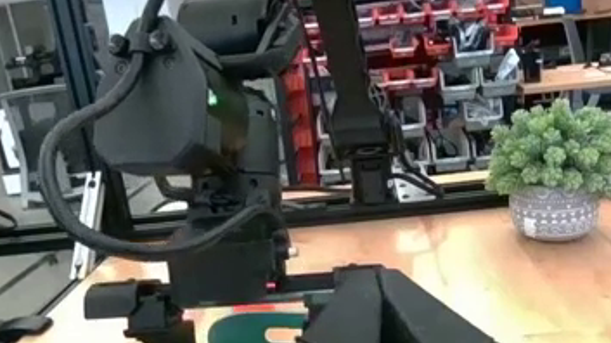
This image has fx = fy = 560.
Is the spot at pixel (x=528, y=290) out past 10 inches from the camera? yes
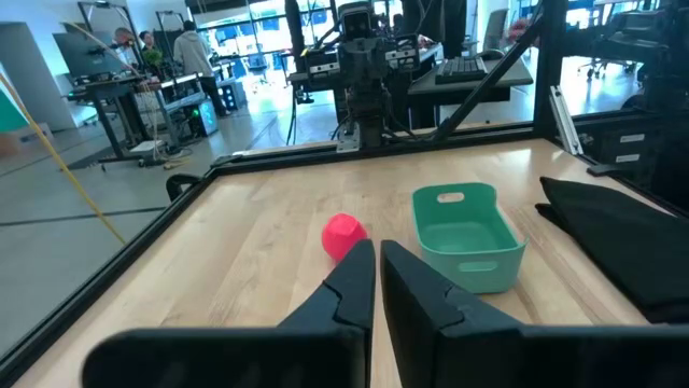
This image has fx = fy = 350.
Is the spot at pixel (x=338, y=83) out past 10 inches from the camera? yes
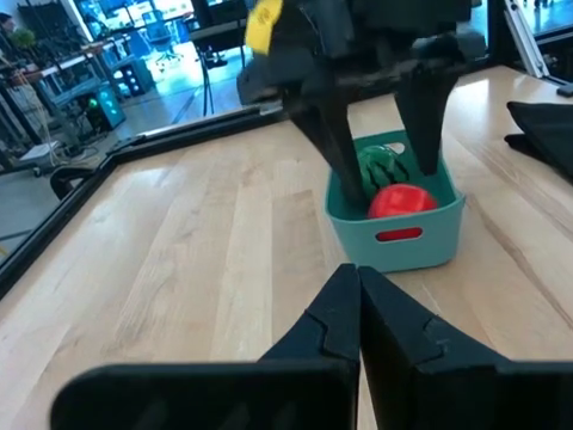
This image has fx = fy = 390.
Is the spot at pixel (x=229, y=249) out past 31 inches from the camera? no
